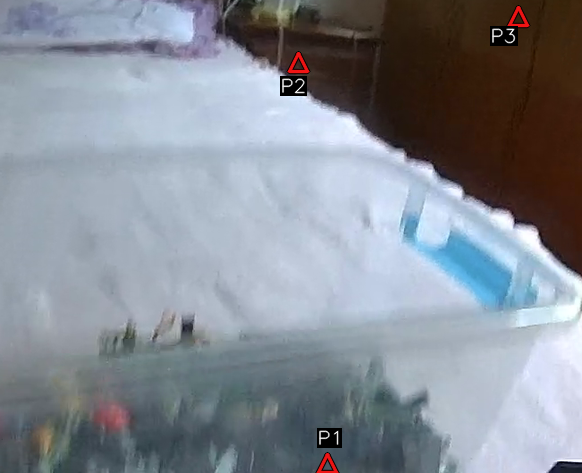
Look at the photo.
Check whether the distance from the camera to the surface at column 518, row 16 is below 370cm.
yes

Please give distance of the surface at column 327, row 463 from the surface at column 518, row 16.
171.1cm

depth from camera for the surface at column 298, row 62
186.5cm

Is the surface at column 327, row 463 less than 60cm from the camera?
yes

